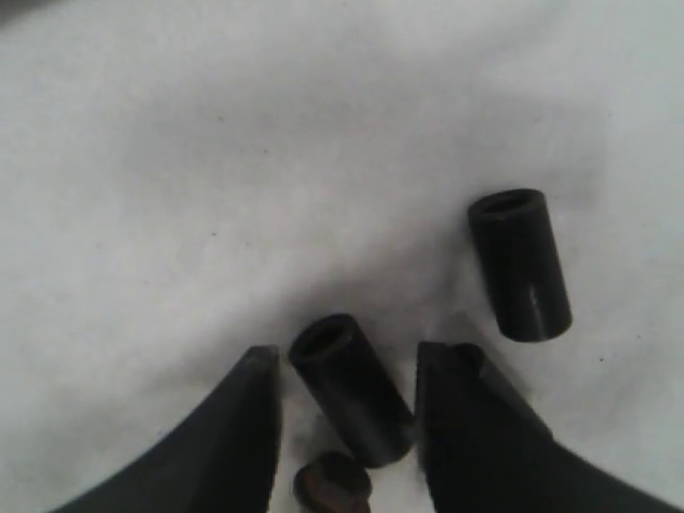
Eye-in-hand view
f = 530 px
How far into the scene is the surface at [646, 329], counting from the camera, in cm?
15.7 cm

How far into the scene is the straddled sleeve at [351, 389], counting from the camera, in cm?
12.1 cm

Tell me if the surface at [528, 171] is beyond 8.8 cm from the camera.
yes

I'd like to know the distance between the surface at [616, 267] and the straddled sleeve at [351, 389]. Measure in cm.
8.5 cm

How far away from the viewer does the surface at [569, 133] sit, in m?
0.138 m

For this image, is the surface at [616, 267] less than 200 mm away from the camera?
yes

